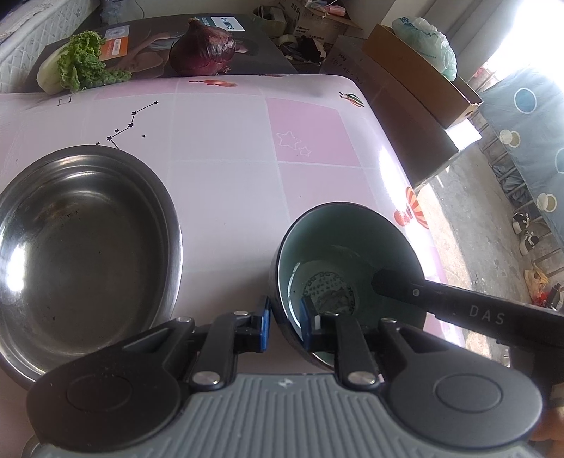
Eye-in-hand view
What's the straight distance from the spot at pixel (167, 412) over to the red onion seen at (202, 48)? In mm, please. Around 398 mm, point to point.
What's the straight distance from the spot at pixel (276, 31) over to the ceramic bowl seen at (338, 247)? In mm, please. Around 1401 mm, point to point.
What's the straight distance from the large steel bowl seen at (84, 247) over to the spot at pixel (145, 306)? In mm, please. Around 73 mm, point to point.
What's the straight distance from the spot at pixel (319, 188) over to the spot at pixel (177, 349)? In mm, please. Around 205 mm, point to point.
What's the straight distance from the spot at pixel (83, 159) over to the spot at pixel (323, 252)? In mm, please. Around 190 mm, point to point.
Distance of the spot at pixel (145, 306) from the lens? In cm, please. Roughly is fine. About 15 cm.
